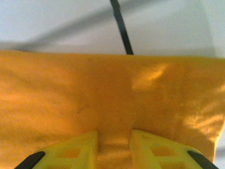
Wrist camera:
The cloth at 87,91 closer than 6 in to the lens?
yes
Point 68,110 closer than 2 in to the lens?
no
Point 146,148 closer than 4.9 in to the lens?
yes
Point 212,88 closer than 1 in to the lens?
no
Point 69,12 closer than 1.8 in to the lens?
no
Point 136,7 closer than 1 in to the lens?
no
